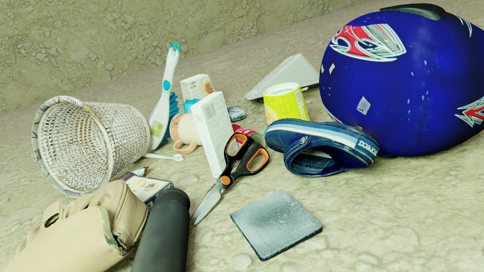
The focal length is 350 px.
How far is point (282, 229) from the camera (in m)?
0.497
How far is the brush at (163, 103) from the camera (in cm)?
86.5
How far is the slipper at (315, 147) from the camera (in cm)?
59.9
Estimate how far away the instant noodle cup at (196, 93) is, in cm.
110.5
